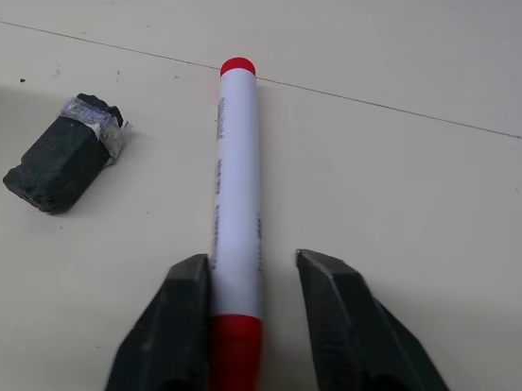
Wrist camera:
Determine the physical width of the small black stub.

About 22mm.

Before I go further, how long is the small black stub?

About 43mm.

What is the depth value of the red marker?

About 115mm.

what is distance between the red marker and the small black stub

About 55mm.

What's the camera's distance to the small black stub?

About 117mm.

